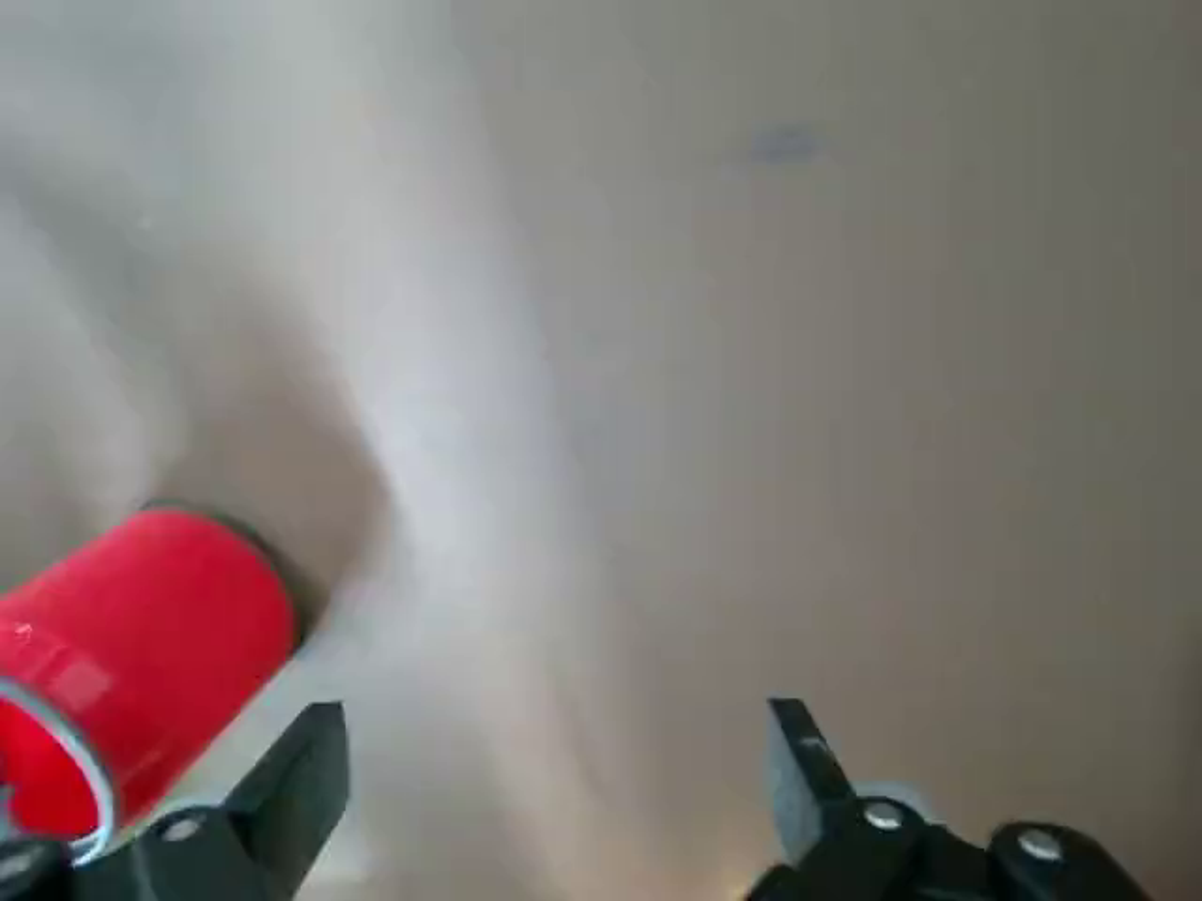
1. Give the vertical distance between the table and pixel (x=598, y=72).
Approximately 0.0 cm
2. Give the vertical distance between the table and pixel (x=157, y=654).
Approximately 13.8 cm
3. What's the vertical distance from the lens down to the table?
Approximately 47.5 cm
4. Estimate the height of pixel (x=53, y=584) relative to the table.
Approximately 11.8 cm
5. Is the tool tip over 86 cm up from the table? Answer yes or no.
No
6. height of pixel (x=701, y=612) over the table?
Approximately 0.0 cm
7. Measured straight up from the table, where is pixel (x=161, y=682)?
Approximately 14.8 cm
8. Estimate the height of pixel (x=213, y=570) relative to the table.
Approximately 5.8 cm
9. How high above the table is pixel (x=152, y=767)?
Approximately 17.7 cm
